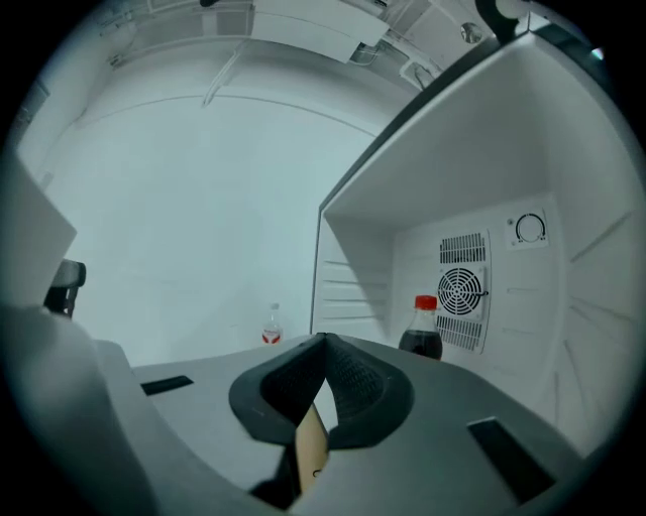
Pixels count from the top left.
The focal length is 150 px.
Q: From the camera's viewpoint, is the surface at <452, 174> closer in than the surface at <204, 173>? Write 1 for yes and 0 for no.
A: 1
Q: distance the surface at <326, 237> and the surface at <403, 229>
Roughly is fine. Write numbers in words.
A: one hundred ninety-two millimetres
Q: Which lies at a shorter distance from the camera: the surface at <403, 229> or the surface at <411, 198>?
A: the surface at <411, 198>
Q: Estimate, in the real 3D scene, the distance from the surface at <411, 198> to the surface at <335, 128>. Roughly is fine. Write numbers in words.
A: one thousand twenty-three millimetres
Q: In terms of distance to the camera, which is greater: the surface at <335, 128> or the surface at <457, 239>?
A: the surface at <335, 128>
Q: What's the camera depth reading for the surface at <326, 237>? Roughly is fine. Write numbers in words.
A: three hundred thirty-one millimetres
